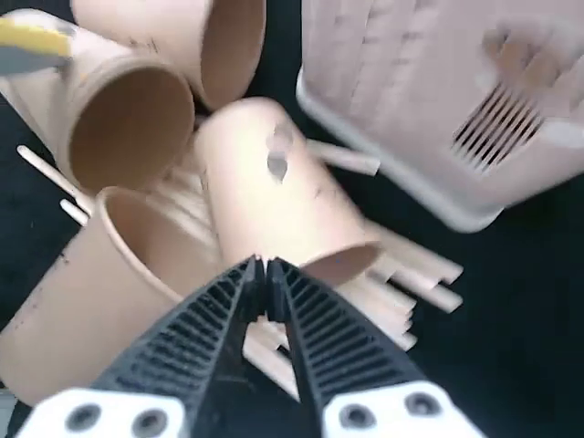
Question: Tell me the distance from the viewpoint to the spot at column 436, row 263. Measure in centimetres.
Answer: ~23.2 cm

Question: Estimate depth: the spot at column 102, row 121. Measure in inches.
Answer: ~8.6 in

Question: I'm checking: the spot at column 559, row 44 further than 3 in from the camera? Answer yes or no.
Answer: Yes

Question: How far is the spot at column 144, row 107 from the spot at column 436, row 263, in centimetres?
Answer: ~18.2 cm

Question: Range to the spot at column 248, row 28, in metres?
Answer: ~0.251 m

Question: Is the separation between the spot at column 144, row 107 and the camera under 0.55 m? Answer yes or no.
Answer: Yes

